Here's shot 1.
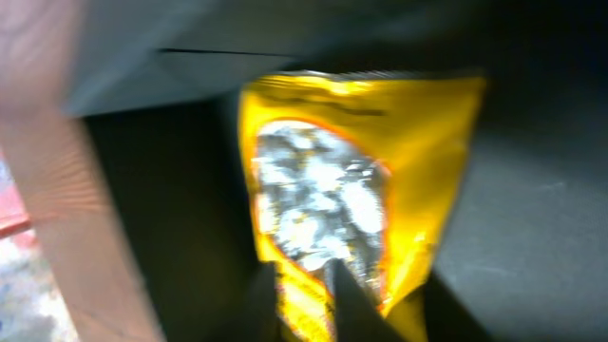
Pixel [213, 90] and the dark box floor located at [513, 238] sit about 6.1in from each other.
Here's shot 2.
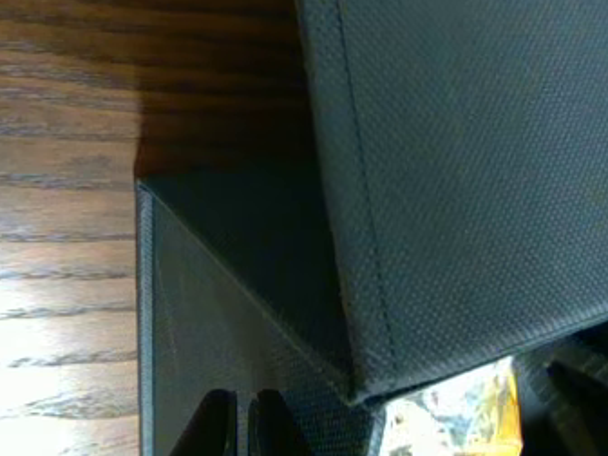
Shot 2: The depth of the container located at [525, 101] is 3.3in.
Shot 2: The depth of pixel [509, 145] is 3.2in.
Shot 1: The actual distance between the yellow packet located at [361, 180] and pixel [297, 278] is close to 2.4in.
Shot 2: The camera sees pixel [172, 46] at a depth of 4.8in.
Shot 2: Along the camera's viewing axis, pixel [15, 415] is 5.5in out.
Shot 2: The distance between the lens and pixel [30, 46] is 4.2in.
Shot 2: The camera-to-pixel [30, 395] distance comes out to 5.5in.
